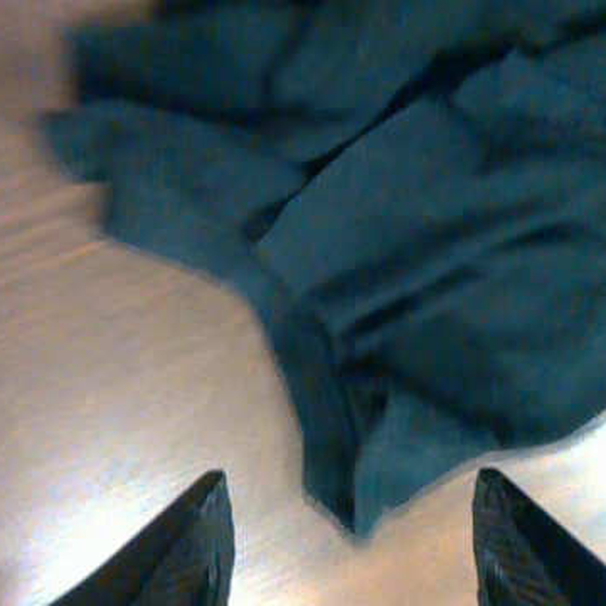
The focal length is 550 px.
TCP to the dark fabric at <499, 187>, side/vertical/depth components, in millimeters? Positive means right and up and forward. 53, 22, 129
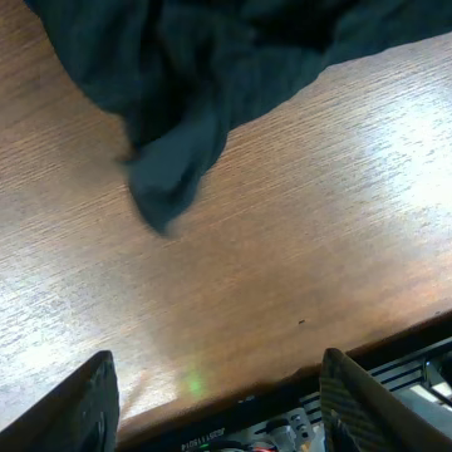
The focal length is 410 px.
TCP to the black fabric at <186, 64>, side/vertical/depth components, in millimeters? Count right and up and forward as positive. -18, 54, 160
